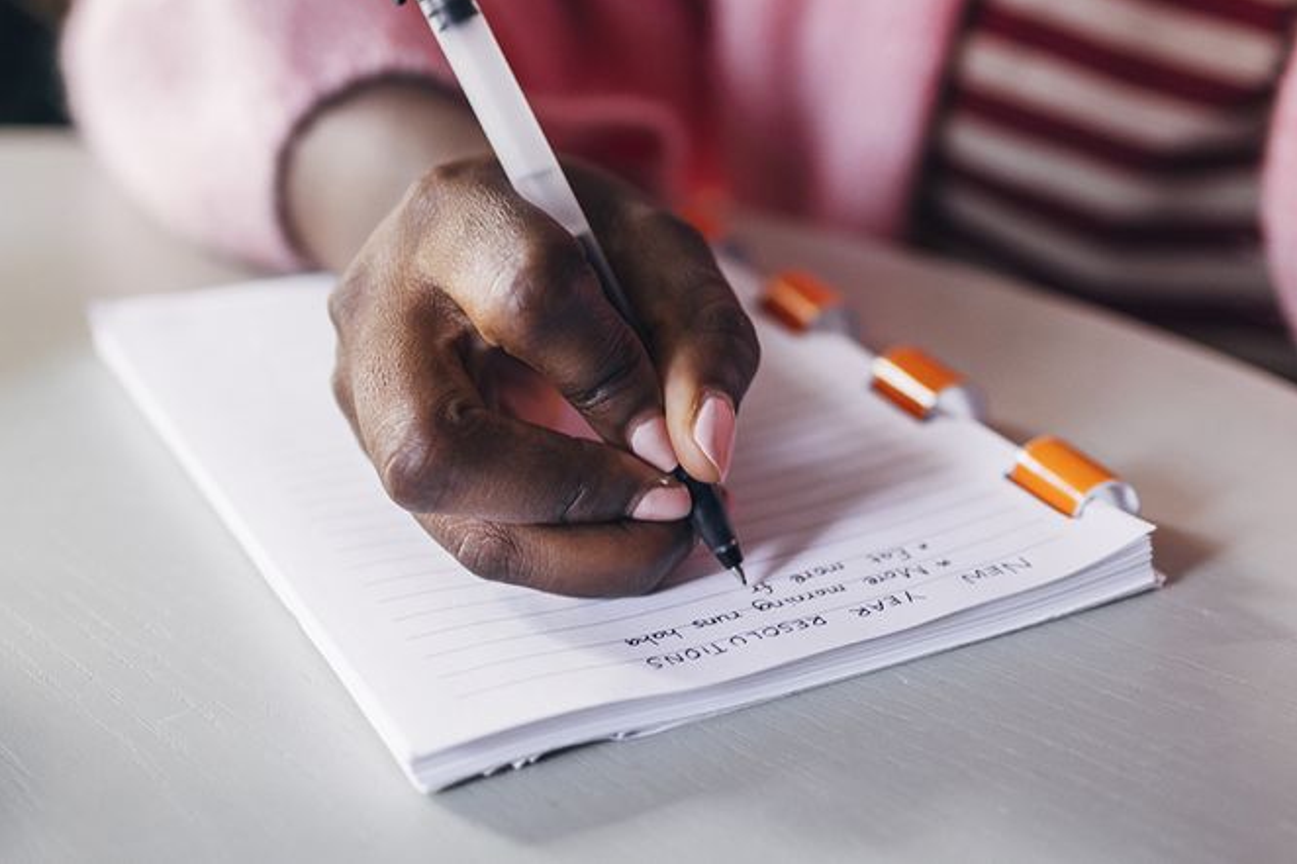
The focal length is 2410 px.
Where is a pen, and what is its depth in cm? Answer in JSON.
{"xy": [471, 53], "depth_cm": 40.0}
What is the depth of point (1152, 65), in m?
0.587
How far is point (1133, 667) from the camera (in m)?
0.366
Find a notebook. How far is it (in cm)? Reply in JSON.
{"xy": [665, 653], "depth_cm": 35.8}
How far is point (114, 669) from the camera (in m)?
0.365
